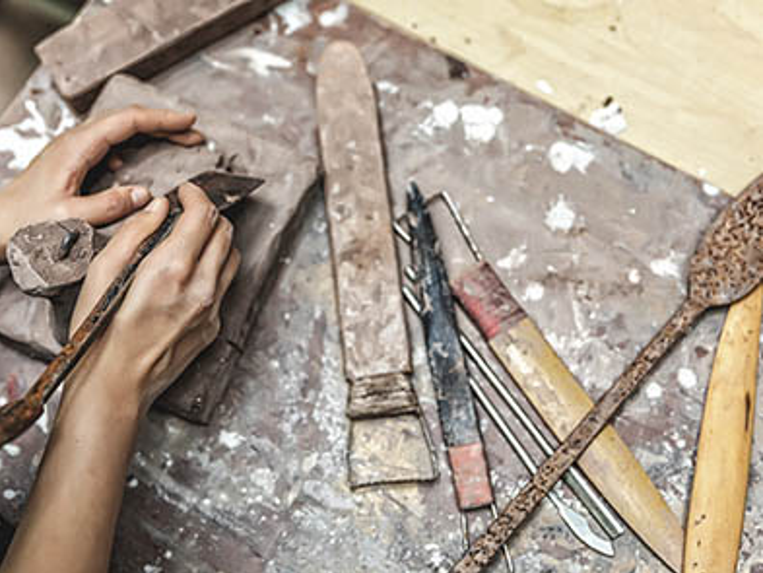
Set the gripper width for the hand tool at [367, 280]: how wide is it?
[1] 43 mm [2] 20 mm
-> [1]
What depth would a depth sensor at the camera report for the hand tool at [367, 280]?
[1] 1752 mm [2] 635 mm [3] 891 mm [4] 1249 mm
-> [3]
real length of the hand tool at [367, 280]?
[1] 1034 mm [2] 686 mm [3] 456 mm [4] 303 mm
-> [4]
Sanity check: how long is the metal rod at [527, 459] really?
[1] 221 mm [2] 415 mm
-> [1]
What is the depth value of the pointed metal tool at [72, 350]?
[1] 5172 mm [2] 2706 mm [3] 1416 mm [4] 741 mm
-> [4]
